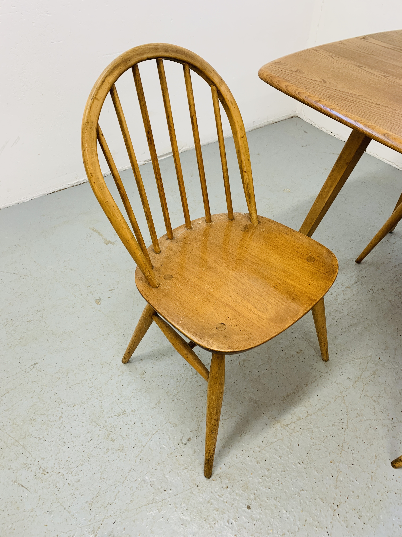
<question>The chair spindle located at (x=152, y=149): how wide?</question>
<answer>1.3 cm.</answer>
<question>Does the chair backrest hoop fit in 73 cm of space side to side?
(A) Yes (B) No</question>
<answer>A</answer>
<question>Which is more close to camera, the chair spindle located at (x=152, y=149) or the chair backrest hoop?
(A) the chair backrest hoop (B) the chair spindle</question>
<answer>A</answer>
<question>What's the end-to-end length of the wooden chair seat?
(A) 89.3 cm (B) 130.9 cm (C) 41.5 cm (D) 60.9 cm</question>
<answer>C</answer>
